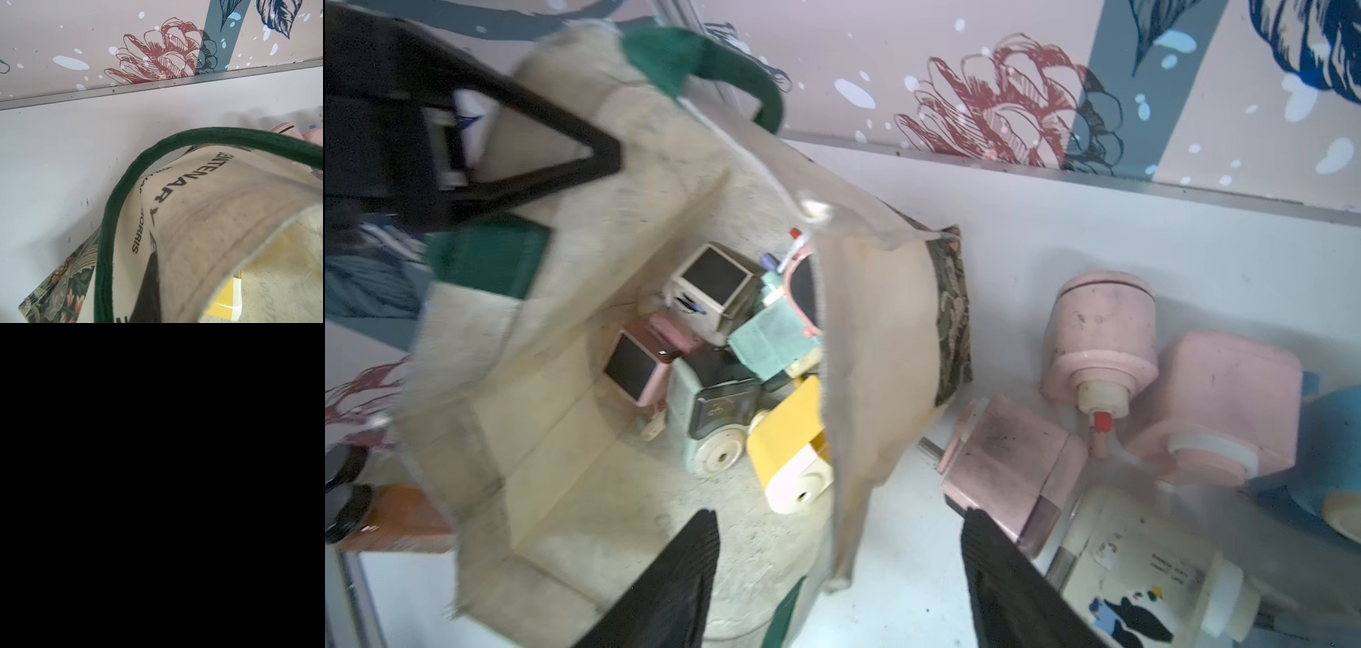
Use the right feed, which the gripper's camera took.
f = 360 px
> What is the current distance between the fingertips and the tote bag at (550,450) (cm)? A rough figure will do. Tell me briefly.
The straight-line distance between the gripper tips and the tote bag at (550,450) is 27 centimeters.
